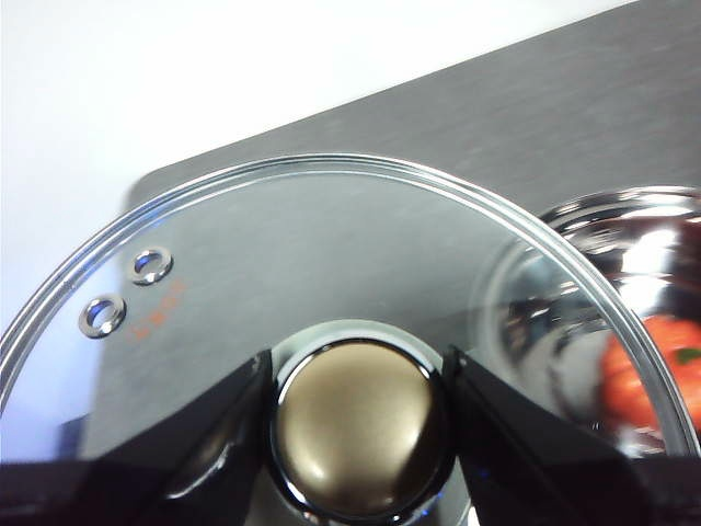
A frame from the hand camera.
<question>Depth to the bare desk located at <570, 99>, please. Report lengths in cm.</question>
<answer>About 70 centimeters.</answer>
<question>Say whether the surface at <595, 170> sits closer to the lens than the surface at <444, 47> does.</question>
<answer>Yep.</answer>
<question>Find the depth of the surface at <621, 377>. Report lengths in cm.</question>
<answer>About 33 centimeters.</answer>
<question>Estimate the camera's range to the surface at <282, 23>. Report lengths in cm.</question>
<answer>About 73 centimeters.</answer>
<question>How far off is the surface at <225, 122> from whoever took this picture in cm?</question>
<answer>About 83 centimeters.</answer>
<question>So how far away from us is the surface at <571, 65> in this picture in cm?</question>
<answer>About 74 centimeters.</answer>
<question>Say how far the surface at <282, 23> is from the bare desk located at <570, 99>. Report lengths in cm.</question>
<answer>About 42 centimeters.</answer>
